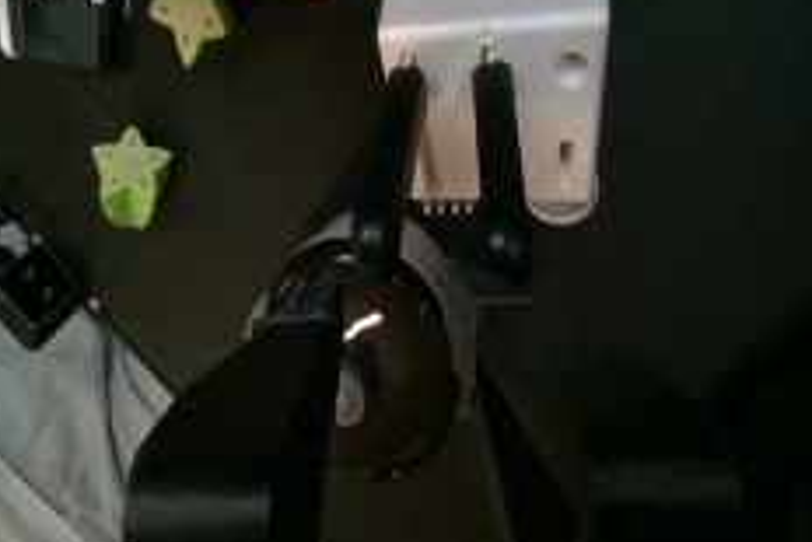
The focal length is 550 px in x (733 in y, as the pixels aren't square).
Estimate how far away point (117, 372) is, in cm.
67.2
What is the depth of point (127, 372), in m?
0.67
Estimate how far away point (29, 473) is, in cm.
66.6
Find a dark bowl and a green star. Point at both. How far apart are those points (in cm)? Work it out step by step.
Dark bowl: at (372, 386), depth ~ 28.5 cm
Green star: at (134, 169), depth ~ 34.7 cm
Gap in the image plane ~ 17.5 cm
Depth gap = 34.7 - 28.5 = 6.2 cm
Straight-line distance = sqrt(gap in the image plane**2 + depth gap**2) = sqrt(17.5**2 + 6.2**2) = 18.6 cm
